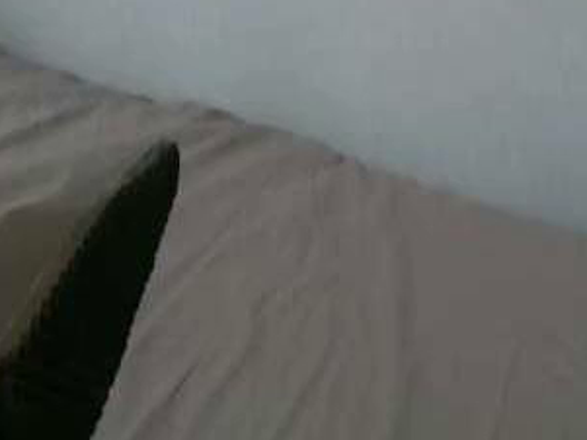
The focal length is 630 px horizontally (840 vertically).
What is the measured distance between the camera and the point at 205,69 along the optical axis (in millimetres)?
626

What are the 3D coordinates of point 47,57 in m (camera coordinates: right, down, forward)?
(-0.265, -0.135, 0.726)

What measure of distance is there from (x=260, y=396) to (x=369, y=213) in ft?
0.540

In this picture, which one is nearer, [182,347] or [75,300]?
[75,300]

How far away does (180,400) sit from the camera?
406 millimetres

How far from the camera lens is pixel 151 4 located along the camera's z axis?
631 mm

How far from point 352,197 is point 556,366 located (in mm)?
200

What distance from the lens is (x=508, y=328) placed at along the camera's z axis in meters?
0.423

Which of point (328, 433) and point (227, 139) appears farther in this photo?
point (227, 139)

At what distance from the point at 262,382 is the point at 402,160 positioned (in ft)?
0.729

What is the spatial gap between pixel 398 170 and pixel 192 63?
0.722 feet

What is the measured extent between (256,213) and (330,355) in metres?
0.139

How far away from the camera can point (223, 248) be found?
0.499m

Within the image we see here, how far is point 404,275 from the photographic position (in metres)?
0.465

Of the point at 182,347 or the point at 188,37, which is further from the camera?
the point at 188,37

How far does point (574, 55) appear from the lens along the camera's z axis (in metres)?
0.454

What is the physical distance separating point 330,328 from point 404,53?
0.194 meters

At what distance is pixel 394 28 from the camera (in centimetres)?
51.6

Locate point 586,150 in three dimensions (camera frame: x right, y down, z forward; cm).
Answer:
(23.3, -4.1, 47.6)

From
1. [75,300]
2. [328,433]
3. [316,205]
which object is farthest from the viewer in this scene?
[316,205]

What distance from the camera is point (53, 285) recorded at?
90 millimetres

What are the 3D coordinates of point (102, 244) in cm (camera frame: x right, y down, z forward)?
(-2.8, 0.3, 10.1)

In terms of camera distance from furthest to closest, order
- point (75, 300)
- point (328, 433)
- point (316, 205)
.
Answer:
point (316, 205)
point (328, 433)
point (75, 300)
